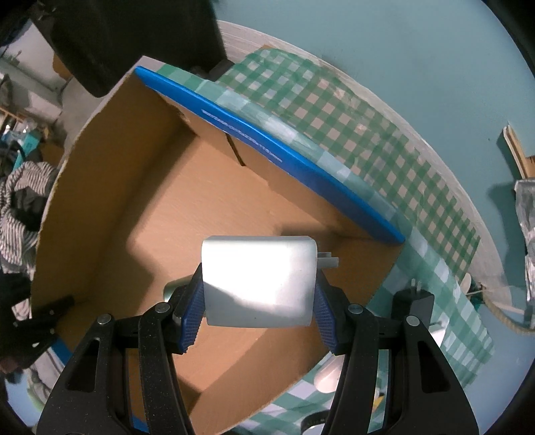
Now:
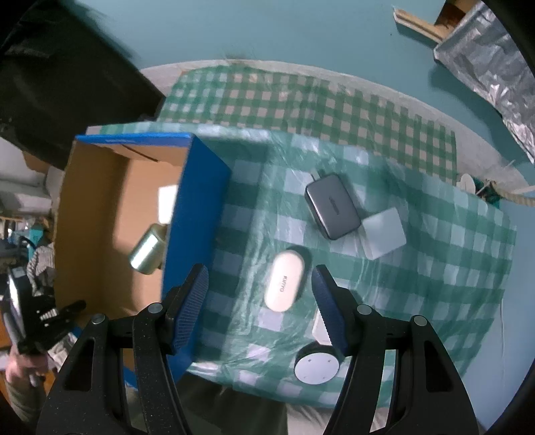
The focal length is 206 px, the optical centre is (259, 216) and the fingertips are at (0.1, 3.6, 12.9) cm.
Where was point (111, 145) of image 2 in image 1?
[187, 110]
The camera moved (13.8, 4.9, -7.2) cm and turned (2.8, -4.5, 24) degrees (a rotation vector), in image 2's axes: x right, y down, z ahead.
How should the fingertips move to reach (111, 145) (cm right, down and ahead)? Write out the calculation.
Same point in image 1: (187, 110)
Lens distortion: too large to triangulate
Estimated depth ≈ 21.0 cm
Right of the camera ≈ -19.8 cm
Down from the camera ≈ -9.5 cm
From the fingertips = (right, down, depth) − fingertips = (-19.8, -9.5, 21.0) − (0.1, 3.6, 12.9) = (-19.9, -13.1, 8.1) cm
Is that point where the fingertips would close? no
